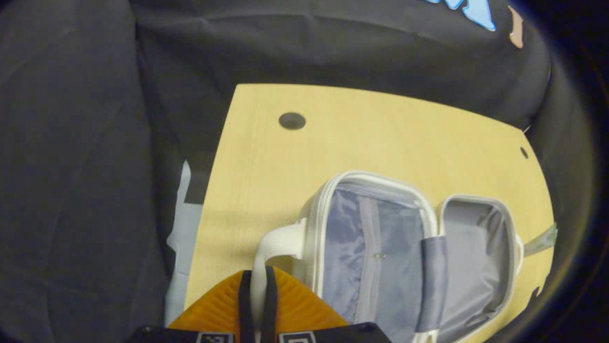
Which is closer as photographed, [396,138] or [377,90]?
[396,138]

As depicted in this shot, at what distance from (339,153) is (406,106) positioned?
33.0 cm

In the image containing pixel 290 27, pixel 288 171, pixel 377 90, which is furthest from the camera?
pixel 377 90

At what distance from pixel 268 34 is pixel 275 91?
0.27 metres

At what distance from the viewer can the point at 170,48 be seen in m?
0.60

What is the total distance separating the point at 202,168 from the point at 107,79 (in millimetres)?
780

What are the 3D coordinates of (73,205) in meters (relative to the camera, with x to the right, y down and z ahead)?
(-0.615, 0.106, 0.345)

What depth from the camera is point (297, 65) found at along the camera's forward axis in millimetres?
714

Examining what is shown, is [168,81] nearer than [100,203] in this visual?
No

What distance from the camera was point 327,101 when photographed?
0.58 metres

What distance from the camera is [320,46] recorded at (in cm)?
65.1

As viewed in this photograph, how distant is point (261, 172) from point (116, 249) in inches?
24.51

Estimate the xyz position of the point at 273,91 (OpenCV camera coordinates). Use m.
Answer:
(-0.078, -0.256, 0.584)

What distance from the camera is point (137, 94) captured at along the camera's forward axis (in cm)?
63.5

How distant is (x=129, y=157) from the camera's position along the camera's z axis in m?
0.62

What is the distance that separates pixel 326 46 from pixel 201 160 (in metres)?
0.92

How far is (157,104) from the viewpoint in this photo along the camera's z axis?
0.78 meters

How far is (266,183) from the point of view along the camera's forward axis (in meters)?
0.42

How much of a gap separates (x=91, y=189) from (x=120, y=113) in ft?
1.07

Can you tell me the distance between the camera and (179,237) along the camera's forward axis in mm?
927

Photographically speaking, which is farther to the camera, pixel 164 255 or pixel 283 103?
pixel 164 255

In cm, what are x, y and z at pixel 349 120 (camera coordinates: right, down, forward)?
(11.7, -14.5, 54.3)

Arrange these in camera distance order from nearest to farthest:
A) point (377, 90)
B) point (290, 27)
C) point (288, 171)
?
point (288, 171)
point (290, 27)
point (377, 90)
